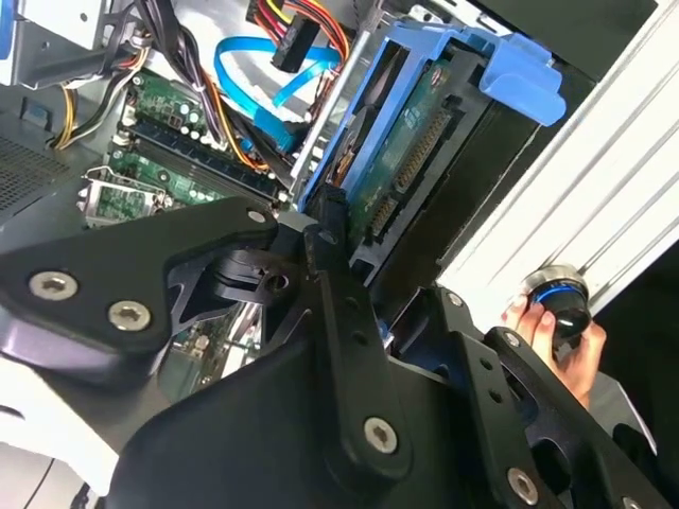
the depth at the spot at column 114, row 213? [cm] Digits only.
Answer:
41.6
How far is the spot at column 93, row 408 from me, looking through this camera? [cm] Digits only.
Answer:
6.1
The spot at column 330, row 107 to the spot at column 239, row 227, how far? [cm] Digits only.
Answer:
15.0
At what distance from the camera does the spot at column 590, row 299 appear? [cm] Digits only.
Answer:
47.8
So how far away from us is the spot at column 330, row 107 in this picture? [cm] Digits only.
Answer:
22.9
How far is the spot at column 512, row 456 from me, looking through this camera? [cm] Digits only.
Answer:
7.0
The spot at column 239, row 227 closer than the spot at column 18, row 83? Yes or no?
Answer:
yes
